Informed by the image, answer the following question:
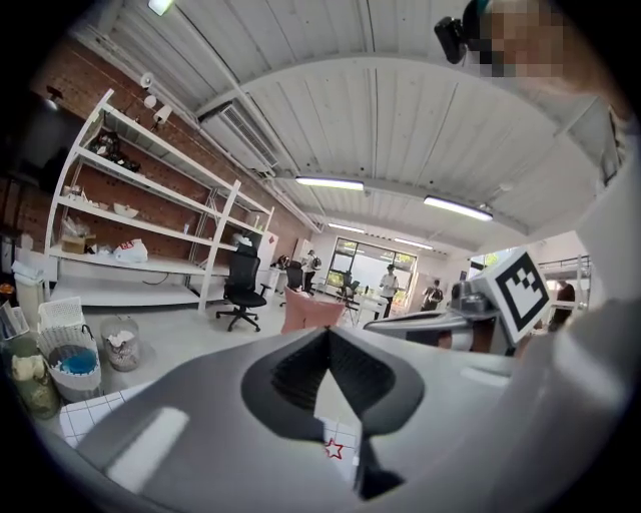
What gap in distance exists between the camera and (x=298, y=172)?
8.240ft

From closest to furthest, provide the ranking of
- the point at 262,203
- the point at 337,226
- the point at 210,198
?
the point at 210,198 → the point at 262,203 → the point at 337,226

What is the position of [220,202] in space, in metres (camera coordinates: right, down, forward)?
(-1.786, -0.925, 2.264)

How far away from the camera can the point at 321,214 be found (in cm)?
442.1

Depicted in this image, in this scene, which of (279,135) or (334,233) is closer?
(279,135)

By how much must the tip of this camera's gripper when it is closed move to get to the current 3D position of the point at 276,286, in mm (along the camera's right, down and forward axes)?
(-1360, 840, 4158)

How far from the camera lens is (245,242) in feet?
7.997

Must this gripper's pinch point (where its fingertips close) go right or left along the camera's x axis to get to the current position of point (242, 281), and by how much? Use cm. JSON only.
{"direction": "left", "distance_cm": 119.8}

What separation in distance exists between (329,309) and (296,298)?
313 millimetres

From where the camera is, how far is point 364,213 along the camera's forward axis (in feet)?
13.116

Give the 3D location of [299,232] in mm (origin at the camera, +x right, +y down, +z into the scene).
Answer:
(-827, -818, 5328)

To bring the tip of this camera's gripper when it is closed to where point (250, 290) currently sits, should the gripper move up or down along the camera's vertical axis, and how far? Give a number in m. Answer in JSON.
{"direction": "down", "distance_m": 0.480}

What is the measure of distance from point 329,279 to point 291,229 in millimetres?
2009

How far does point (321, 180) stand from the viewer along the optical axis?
90.37 inches

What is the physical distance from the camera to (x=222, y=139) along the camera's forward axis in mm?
1702

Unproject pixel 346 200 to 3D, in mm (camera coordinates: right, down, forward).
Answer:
(562, -1342, 3539)

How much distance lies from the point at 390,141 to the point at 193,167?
2.399m

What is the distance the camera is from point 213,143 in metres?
1.704

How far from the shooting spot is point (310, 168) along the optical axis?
263.0 cm

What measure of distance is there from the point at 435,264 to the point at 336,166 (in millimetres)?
4647

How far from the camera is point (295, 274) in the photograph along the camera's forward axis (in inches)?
136.88

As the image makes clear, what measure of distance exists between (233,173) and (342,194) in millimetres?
2302

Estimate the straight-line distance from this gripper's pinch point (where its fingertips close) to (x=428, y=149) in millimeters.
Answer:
2259

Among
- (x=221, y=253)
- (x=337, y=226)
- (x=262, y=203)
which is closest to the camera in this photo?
(x=221, y=253)

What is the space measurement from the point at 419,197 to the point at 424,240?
2.296 metres

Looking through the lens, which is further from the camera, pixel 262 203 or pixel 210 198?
pixel 262 203

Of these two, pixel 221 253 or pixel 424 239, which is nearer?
pixel 221 253
